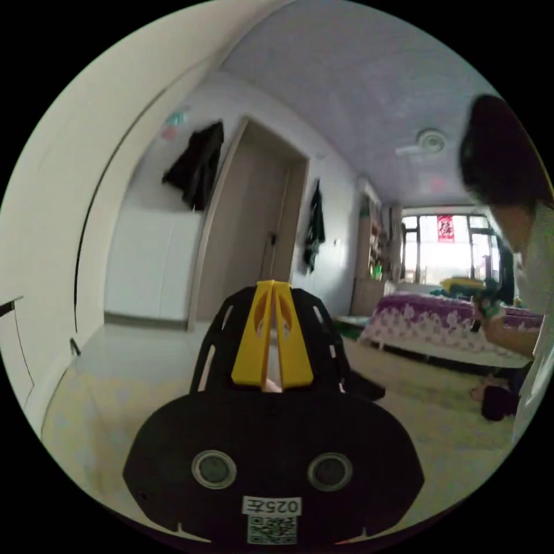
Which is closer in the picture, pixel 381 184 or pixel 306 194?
pixel 306 194

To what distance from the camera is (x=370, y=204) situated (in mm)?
2977

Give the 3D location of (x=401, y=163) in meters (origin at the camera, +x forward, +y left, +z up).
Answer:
(2.011, -2.331, 2.264)

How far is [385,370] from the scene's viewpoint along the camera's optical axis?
109.7 centimetres

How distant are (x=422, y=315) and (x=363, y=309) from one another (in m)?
1.859

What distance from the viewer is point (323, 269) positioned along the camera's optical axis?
93.05 inches

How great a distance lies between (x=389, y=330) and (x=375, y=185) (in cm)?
337.8

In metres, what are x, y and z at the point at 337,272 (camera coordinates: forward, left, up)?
(2.604, -0.981, 0.175)

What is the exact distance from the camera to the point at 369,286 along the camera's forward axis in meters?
2.828

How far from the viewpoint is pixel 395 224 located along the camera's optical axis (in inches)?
132.40

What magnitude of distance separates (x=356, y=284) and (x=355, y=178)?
7.558 feet

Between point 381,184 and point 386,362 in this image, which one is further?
point 381,184

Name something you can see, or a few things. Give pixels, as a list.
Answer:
- purple cover (439, 324)
- door (248, 242)

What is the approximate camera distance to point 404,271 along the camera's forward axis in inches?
131.04

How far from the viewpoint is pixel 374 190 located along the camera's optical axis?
3.143 m

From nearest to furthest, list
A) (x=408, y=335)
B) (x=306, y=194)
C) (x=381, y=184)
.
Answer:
(x=408, y=335), (x=306, y=194), (x=381, y=184)

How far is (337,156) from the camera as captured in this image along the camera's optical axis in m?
2.447

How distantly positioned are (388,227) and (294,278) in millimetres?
3266
